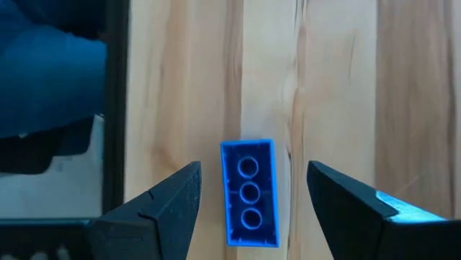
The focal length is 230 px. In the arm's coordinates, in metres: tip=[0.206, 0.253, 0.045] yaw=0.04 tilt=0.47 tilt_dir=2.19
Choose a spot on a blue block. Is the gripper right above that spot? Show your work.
Blue block: pixel (247, 155)
Where the gripper would land: (264, 164)
Gap right in the image ≈ -0.011 m
Gap up in the image ≈ 0.005 m
Image right, in the arm's axes = (cos(yaw), sin(yaw)) = (cos(0.04), sin(0.04)) = (0.999, 0.040)
Image up, in the arm's axes = (-sin(yaw), cos(yaw)) = (-0.040, 0.999)
Move = gap right · image right + gap up · image up = -0.011 · (0.999, 0.040) + 0.005 · (-0.040, 0.999) = (-0.011, 0.005) m
Target = tip + move = (0.206, 0.253) + (-0.011, 0.005) = (0.195, 0.258) m
Distance to move = √((-0.011)² + 0.005²) = 0.012 m
Lined up (within 0.02 m)? 0.012 < 0.02, so yes
